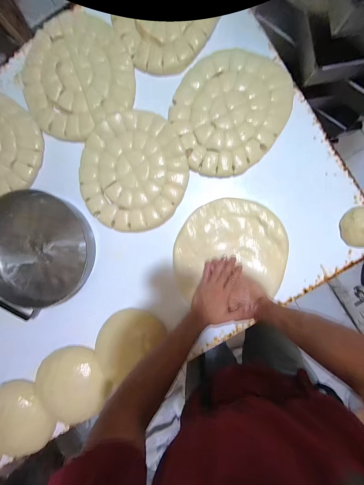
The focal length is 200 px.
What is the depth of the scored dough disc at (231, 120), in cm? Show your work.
Edges: (231, 49), (231, 176)
True size ≈ 33.0 cm
Size in pixels = 176 - 49 = 127 px
Depth = focal length × true size / size in pixels = 200 × 33.0 / 127 = 52.0 cm
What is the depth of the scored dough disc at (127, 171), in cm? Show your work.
Edges: (133, 110), (133, 232)
True size ≈ 33.0 cm
Size in pixels = 232 - 110 = 122 px
Depth = focal length × true size / size in pixels = 200 × 33.0 / 122 = 54.1 cm
